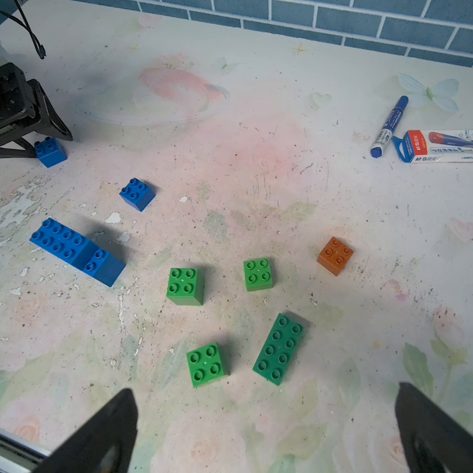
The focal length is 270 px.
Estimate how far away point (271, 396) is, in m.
0.284
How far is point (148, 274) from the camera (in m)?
0.342
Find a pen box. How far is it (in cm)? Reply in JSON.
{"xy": [422, 145], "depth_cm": 39.1}
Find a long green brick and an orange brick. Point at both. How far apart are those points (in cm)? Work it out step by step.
Long green brick: pixel (275, 357), depth ≈ 28.1 cm
Orange brick: pixel (333, 258), depth ≈ 32.3 cm
Difference in the image plane ≈ 11.9 cm
Depth difference = 32.3 - 28.1 = 4.2 cm
Distance = √(difference in the image plane² + depth difference²) = √(11.9² + 4.2²) = 12.6 cm
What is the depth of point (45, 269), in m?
0.349
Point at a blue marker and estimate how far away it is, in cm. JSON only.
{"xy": [396, 114], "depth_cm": 41.2}
